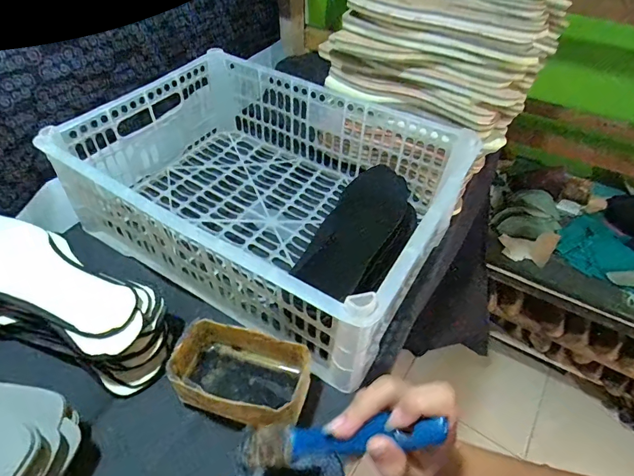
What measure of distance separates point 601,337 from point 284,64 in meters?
1.005

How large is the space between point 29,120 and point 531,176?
1115mm

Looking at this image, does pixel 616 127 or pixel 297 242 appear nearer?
pixel 297 242

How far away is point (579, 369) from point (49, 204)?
1370mm

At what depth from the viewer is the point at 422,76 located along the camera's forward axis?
50.6 cm

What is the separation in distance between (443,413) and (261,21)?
3.293 feet

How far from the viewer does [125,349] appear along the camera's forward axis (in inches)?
14.51

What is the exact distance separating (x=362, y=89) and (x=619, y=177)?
0.709 meters

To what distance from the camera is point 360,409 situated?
24.5 cm

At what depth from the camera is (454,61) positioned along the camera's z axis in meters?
0.473

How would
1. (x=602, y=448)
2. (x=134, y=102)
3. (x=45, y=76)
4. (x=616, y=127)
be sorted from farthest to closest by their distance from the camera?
1. (x=602, y=448)
2. (x=616, y=127)
3. (x=45, y=76)
4. (x=134, y=102)

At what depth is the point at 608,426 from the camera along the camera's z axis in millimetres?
1221

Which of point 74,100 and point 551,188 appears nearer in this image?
point 74,100

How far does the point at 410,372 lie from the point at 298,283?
1143 mm

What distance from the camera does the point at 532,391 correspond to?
4.300 feet

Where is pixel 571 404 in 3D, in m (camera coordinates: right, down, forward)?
(0.827, 0.543, 1.282)

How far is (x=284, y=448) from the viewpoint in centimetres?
27.5

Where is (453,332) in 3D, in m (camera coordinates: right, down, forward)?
(0.422, 0.292, 1.214)

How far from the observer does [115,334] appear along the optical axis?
1.231 feet

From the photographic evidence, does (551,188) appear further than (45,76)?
Yes

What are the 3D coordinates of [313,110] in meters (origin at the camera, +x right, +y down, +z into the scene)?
(-0.006, -0.188, 0.581)

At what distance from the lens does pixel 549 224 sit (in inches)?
35.77

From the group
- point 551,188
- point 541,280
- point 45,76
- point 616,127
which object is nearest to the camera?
point 45,76
